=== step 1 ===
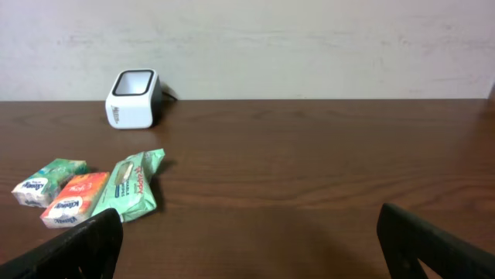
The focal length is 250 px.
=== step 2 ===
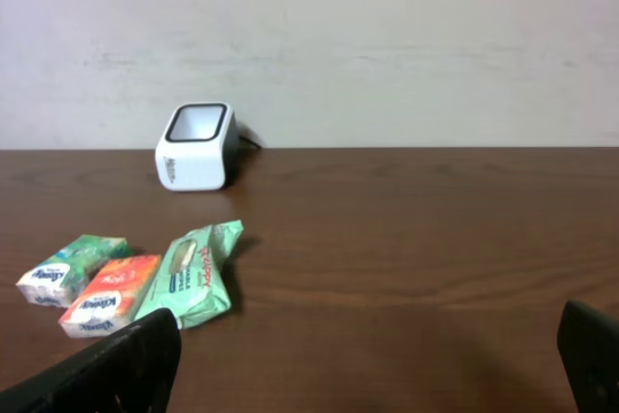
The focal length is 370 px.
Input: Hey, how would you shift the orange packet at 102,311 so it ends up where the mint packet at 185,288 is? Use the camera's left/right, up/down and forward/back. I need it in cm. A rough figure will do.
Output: right: 6 centimetres, up: 2 centimetres, forward: 1 centimetre
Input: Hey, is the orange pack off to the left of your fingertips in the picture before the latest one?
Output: yes
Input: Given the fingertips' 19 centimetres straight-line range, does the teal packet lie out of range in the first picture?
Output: yes
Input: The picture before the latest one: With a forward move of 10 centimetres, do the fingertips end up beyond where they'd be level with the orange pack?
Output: no
